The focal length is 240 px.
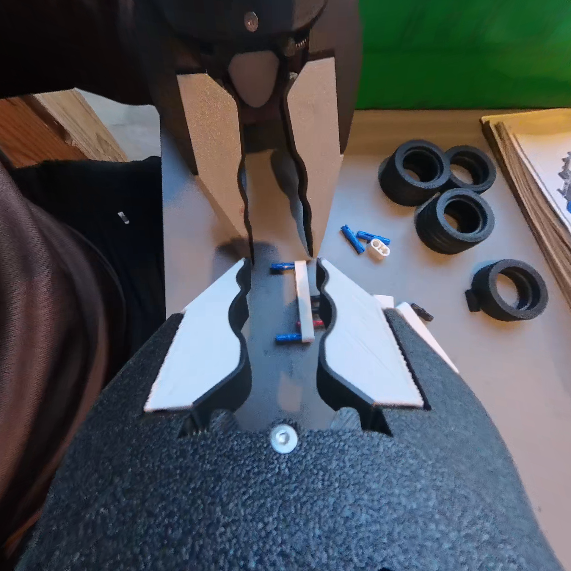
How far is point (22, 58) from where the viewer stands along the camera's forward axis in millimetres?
193

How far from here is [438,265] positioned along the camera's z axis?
6.99 inches

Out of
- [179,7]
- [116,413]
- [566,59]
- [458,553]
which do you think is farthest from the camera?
[566,59]

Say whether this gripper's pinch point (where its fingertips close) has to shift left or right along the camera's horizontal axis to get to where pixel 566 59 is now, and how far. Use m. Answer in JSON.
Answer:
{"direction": "right", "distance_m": 0.208}

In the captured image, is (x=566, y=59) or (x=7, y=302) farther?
(x=566, y=59)

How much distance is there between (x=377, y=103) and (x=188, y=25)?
0.545 ft

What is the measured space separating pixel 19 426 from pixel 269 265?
0.589ft

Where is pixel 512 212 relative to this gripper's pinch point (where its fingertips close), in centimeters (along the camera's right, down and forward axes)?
(18.3, -4.4, 4.0)

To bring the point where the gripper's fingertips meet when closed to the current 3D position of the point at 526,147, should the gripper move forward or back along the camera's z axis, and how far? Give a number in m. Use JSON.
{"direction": "forward", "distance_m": 0.040}

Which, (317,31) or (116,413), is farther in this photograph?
(317,31)

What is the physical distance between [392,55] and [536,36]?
3.70 inches

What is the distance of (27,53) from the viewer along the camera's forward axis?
189mm

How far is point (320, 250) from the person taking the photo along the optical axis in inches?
6.88

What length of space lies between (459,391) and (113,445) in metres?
0.09

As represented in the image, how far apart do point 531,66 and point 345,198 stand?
168mm

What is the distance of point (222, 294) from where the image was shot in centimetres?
10.3

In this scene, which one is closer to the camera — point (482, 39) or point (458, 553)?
point (458, 553)

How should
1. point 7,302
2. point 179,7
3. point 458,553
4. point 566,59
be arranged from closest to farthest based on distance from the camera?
point 458,553 < point 179,7 < point 7,302 < point 566,59

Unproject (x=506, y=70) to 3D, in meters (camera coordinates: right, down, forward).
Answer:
(0.168, -0.163, 0.182)

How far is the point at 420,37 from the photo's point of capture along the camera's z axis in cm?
15.4

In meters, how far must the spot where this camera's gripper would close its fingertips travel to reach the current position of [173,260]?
0.08

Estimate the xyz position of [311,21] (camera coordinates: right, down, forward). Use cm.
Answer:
(1.1, -11.1, 10.1)

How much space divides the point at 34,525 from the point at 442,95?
0.48 m

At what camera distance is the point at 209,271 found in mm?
166

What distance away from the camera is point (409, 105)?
0.21 m

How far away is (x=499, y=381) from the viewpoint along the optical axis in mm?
160

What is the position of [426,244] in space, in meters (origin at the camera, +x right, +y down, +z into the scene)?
(0.106, -0.031, 0.179)
